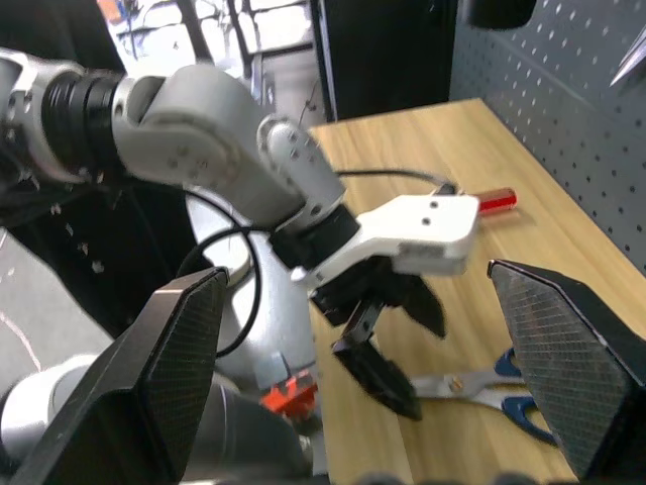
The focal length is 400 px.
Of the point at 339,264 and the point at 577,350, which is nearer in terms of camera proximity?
the point at 577,350

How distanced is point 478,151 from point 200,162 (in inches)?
14.70

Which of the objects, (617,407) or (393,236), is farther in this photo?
(393,236)

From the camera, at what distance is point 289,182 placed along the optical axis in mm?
223

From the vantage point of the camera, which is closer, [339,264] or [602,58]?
[339,264]

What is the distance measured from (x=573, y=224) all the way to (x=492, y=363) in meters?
0.18

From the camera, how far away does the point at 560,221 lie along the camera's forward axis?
38.1cm

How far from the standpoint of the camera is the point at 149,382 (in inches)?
2.47

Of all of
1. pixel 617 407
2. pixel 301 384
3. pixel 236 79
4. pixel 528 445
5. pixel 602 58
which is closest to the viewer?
pixel 617 407

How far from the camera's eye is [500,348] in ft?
0.99

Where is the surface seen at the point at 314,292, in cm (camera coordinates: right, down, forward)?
(-0.4, 3.1, 26.0)

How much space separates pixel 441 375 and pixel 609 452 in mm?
239

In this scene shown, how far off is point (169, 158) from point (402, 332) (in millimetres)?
219

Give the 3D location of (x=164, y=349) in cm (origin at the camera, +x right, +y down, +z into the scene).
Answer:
(-2.7, 1.8, 6.8)

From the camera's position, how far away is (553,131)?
0.43 meters

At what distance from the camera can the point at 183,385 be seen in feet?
0.24

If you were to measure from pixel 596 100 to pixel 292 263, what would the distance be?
0.32 metres

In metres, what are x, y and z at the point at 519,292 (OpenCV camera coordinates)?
(0.047, 0.011, 0.093)

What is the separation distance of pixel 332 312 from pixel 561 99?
33.8 centimetres

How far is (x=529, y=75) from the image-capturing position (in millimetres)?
456

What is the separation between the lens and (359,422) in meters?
0.28

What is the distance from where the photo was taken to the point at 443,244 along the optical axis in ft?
0.68

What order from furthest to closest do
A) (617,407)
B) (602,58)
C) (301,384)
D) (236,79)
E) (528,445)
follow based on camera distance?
(301,384), (602,58), (528,445), (236,79), (617,407)
